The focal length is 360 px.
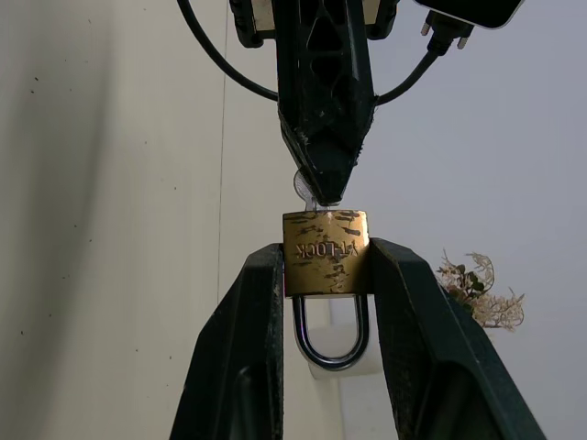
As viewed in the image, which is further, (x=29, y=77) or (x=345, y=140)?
(x=29, y=77)

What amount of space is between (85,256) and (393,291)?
0.197 meters

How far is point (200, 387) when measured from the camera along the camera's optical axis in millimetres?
60

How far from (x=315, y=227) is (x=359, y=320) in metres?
0.029

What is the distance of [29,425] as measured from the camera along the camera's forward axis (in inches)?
6.43

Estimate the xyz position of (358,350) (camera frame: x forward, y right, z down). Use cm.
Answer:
(10.0, 1.9, 3.6)

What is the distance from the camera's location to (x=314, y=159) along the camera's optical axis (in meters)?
0.097

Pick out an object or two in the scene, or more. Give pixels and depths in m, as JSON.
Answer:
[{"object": "brass padlock", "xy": [326, 252], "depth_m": 0.095}, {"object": "key", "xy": [301, 187], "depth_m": 0.107}]

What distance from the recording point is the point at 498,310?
0.641 m

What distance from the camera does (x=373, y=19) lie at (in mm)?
121

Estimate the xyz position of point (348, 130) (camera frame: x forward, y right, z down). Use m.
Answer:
(0.094, 0.016, -0.023)

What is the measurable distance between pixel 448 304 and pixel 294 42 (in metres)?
0.074

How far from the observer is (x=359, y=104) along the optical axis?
9.3 centimetres

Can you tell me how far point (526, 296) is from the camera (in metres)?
0.635

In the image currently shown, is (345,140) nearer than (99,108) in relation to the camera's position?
Yes

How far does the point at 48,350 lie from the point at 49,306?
22 millimetres

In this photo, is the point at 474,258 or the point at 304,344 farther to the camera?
the point at 474,258

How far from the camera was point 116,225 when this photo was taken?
242 mm
